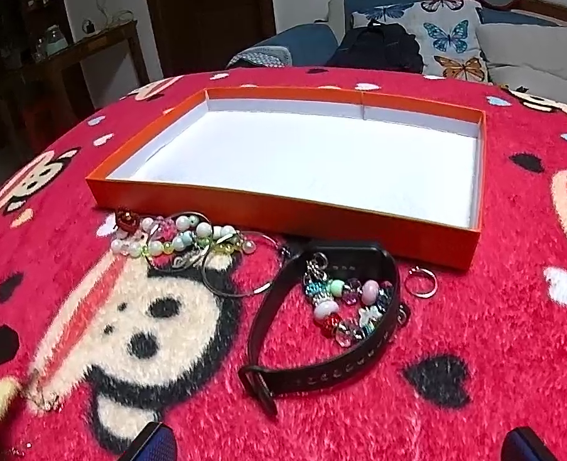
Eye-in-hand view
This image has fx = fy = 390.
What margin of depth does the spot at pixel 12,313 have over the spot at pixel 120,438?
about 8.5 centimetres
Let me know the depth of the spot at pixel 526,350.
about 15.5 centimetres
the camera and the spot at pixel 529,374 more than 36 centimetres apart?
no
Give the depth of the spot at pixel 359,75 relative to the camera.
about 50.7 centimetres
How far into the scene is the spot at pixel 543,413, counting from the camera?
about 12.6 centimetres
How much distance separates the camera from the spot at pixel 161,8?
about 215.8 centimetres
